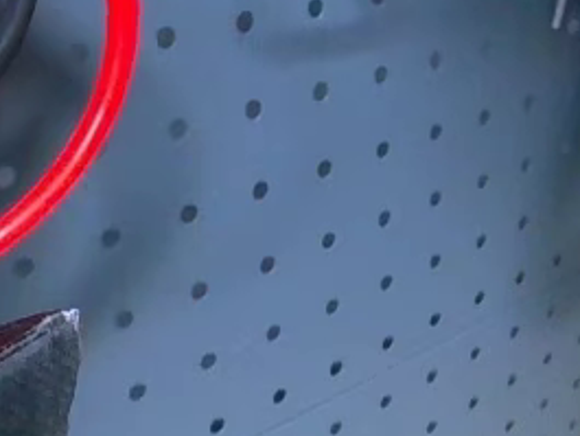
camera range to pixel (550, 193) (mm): 342
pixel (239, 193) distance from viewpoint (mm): 254
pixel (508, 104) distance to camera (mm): 312
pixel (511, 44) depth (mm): 304
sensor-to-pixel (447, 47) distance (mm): 286
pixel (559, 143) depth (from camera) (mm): 336
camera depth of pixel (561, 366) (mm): 388
